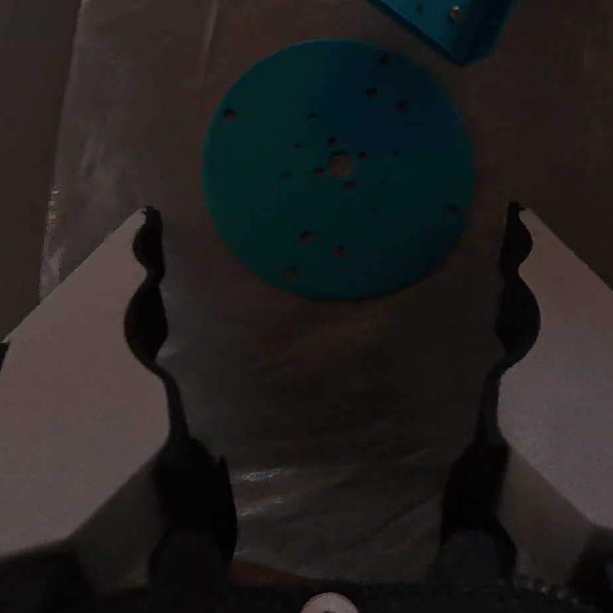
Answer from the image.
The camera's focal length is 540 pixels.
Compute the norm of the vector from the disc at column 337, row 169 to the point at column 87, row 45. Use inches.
3.3 inches

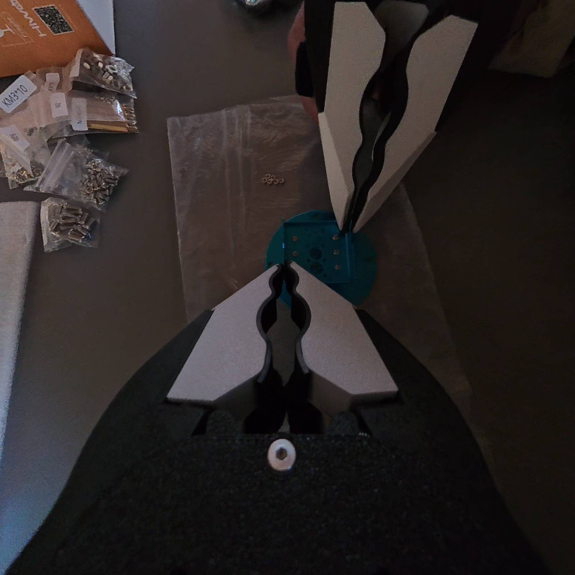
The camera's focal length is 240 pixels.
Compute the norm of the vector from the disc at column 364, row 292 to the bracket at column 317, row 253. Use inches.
1.7 inches

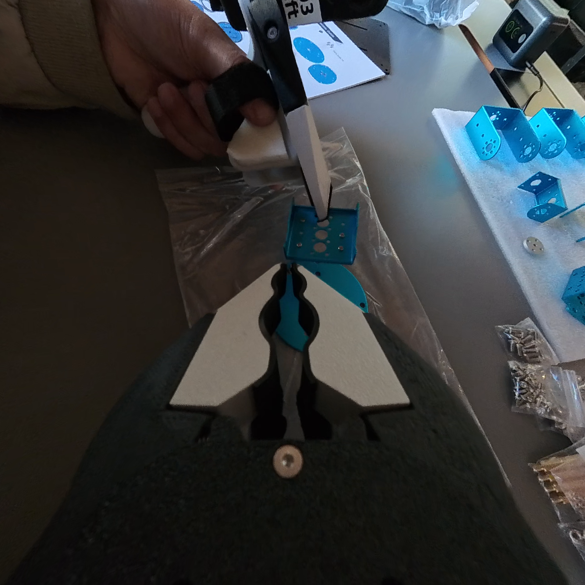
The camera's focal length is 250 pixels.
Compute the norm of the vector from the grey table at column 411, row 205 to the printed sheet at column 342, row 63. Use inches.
8.8 inches

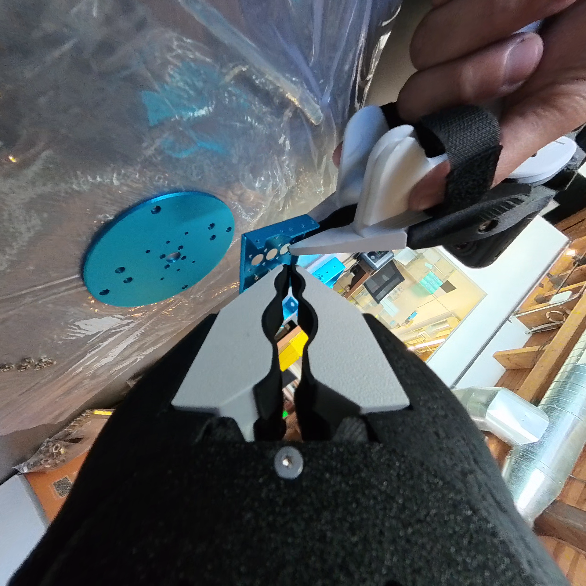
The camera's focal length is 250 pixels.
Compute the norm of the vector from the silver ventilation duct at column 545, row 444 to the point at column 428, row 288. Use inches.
121.7 inches

